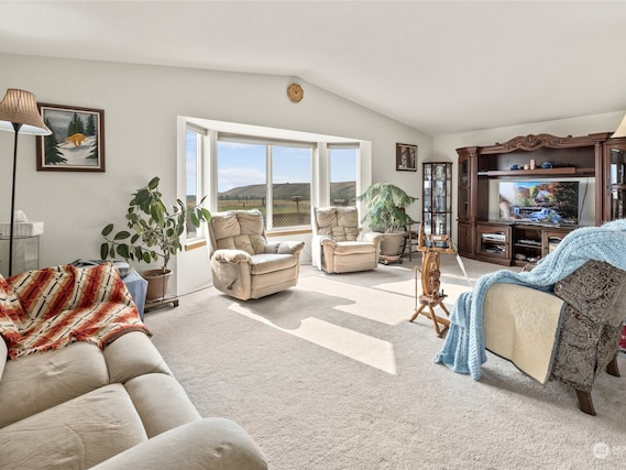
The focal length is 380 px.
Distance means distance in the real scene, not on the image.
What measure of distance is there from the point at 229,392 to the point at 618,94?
17.8ft

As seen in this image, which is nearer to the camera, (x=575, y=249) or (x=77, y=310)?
(x=575, y=249)

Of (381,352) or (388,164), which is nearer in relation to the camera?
(381,352)

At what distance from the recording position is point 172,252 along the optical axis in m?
3.95

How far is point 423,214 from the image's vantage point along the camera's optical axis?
7028 mm

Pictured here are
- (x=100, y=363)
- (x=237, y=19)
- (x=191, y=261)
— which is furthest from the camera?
(x=191, y=261)

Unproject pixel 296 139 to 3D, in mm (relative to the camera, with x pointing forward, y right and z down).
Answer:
(6188, -267, -1567)

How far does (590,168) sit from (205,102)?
514 centimetres

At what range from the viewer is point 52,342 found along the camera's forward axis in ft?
5.93

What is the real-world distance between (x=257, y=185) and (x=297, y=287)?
2088 millimetres

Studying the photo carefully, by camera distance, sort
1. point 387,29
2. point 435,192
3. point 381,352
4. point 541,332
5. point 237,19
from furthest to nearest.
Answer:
point 435,192
point 387,29
point 237,19
point 381,352
point 541,332

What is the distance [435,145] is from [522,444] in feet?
20.8

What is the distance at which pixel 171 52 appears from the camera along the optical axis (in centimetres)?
369

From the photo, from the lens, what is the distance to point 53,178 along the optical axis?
11.5ft

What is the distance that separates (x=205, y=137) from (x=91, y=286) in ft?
10.9

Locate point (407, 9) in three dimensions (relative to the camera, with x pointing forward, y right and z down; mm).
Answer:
(3351, 847, -2014)

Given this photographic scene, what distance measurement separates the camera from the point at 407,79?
498 centimetres

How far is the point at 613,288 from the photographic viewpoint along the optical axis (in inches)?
70.7

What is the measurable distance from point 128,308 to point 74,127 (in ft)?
7.14

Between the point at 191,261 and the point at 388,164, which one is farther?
the point at 388,164

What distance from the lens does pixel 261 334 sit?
10.2 feet

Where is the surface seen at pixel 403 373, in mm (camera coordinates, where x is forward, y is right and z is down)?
(2383, 574, 880)

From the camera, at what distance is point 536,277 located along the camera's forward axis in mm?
2084
